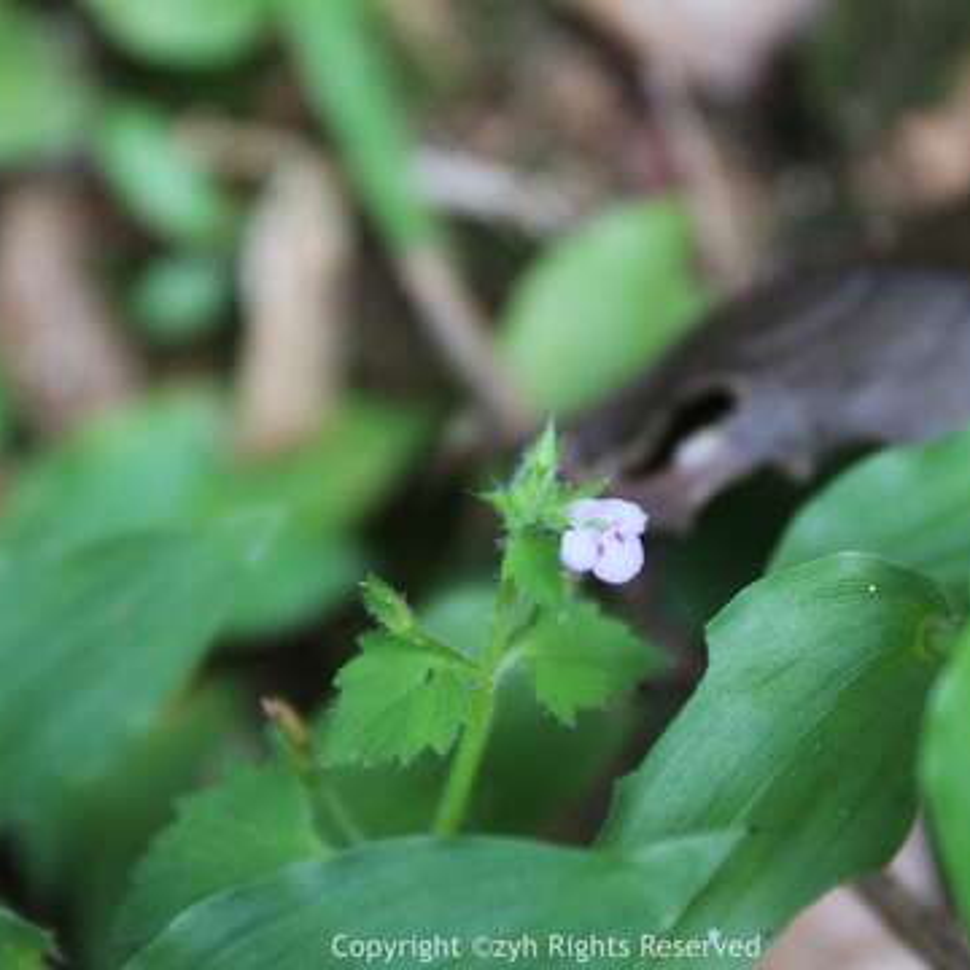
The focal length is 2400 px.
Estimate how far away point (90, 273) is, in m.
0.409
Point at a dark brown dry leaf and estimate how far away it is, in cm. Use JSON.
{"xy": [860, 381], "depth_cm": 29.9}
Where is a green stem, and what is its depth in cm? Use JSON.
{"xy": [478, 720], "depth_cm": 24.4}
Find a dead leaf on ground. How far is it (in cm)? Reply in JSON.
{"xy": [292, 303], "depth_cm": 39.1}
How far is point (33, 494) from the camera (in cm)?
37.5
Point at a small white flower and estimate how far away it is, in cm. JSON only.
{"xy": [604, 540], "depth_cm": 23.0}
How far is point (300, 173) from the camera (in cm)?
40.0
